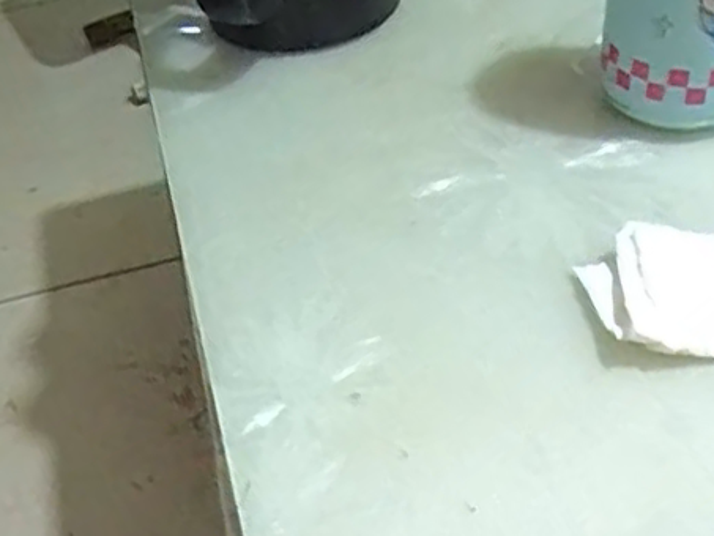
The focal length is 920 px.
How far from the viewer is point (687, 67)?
42.8 centimetres

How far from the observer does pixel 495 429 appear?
353mm

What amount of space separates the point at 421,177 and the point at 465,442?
14.9cm

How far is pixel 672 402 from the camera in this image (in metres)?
0.36

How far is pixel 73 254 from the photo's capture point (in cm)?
110.9

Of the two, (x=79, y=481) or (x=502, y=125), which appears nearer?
(x=502, y=125)

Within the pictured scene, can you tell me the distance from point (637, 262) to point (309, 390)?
14.8 centimetres

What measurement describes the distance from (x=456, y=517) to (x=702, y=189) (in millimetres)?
216

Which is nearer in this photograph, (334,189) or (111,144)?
(334,189)

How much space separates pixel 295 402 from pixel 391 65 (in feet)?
0.74

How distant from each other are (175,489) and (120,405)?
0.443 ft

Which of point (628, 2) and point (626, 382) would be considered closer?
point (626, 382)

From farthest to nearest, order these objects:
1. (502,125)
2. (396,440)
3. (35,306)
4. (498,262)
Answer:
(35,306), (502,125), (498,262), (396,440)

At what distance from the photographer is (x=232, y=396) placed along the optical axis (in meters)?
0.38

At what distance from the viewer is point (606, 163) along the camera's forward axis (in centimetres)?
45.2

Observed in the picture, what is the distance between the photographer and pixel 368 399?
373 millimetres

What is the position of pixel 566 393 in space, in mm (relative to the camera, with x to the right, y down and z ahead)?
(83, 50, 363)

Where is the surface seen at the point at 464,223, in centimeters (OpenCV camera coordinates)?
(5.0, -2.1, 42.9)

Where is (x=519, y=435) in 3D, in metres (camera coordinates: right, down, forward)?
(0.062, 0.064, 0.351)

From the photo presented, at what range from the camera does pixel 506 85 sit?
0.50 meters

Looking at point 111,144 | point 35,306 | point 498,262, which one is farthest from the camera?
point 111,144

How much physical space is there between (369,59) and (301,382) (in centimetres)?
22.6

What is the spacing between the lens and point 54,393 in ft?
3.23
